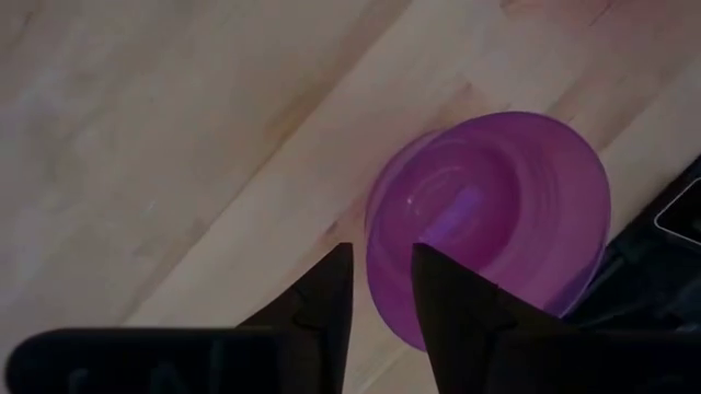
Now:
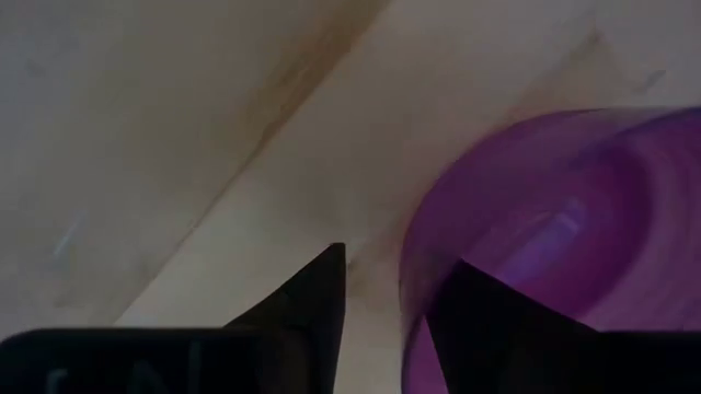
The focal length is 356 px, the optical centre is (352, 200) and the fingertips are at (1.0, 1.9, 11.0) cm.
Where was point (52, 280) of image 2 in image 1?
[135, 235]
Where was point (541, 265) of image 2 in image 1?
[454, 226]
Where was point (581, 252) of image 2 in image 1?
[477, 217]
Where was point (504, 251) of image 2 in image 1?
[430, 217]
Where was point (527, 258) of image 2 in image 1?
[446, 223]
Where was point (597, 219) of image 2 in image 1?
[486, 194]
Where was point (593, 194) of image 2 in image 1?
[479, 178]
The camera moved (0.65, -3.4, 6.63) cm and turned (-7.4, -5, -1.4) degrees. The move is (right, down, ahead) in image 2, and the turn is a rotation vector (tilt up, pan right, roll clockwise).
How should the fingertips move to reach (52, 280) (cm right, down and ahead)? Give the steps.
Same point in image 1: (135, 235)
Lens distortion: small
Without the rotation = (135, 235) rotated by (7.4, 5, 1.4) degrees = (176, 184)
Disparity in x = 176 - 52 = 124 px
Pixels from centre = 176 - 352 = -176 px
Depth = (focal length * move right - pixels from centre * move ahead) / disparity = (356 * 0.65 - (-176) * 6.63) / 124 = (231.4 - (-1166.88)) / 124 = 1398.28 / 124 = 11.3 cm
Right of the camera ≈ -9.7 cm
Down from the camera ≈ 2.6 cm
Offset = (right, down, depth) - fingertips = (-9.7, 2.6, 11.3) - (1.0, 1.9, 11.0) = (-10.7, 0.7, 0.3) cm
Between the fingers? no
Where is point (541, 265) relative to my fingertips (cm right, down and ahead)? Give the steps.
Same point in image 1: (454, 226)
Lens distortion: small
Without the rotation = (454, 226) rotated by (7.4, 5, 1.4) degrees = (488, 183)
Disparity in y = 183 - 265 = -82 px
Pixels from centre = 183 - 200 = -17 px
Depth = (focal length * move down - pixels from centre * move ahead) / disparity = (356 * (-3.4) - (-17) * 6.63) / (-82) = (-1210.4 - (-112.71)) / (-82) = -1097.69 / (-82) = 13.4 cm
Right of the camera = (x - centre x) * depth / focal length = (541 - 352) * 13.4 / 356 = 7.1 cm
Down from the camera = (y - centre y) * depth / focal length = (265 - 200) * 13.4 / 356 = 2.4 cm
Offset = (right, down, depth) - fingertips = (7.1, 2.4, 13.4) - (1.0, 1.9, 11.0) = (6.1, 0.5, 2.4) cm
Between the fingers? no
